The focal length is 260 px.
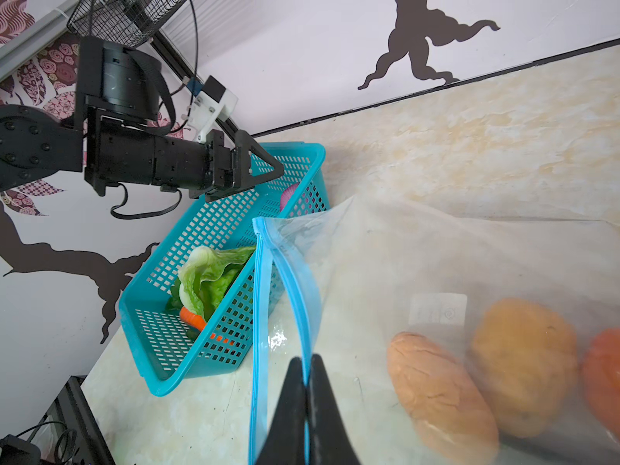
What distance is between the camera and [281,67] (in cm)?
60.8

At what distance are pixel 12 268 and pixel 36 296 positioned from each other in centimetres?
6.9

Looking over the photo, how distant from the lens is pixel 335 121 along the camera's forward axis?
594 mm

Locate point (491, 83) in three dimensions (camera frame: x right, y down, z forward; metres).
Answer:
(0.288, -0.221, 0.408)

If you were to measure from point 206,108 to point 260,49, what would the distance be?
1.183 feet

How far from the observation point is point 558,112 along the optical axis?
1.070 ft

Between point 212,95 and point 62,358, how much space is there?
658 mm

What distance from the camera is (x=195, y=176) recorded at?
1.007 ft

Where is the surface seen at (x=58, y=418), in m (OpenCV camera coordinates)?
(-0.502, 0.347, 0.526)

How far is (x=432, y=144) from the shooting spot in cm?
40.6

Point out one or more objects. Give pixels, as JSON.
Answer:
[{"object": "light-blue zipper", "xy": [298, 289]}, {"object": "clear zip-top bag", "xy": [468, 257]}]

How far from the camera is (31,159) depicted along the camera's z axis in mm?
213

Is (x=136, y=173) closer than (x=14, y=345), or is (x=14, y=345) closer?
(x=136, y=173)

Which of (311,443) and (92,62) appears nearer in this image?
(311,443)

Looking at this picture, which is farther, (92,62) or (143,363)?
(143,363)

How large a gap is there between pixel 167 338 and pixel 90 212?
42.0 cm

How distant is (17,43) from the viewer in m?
0.47

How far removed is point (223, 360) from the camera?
338 millimetres
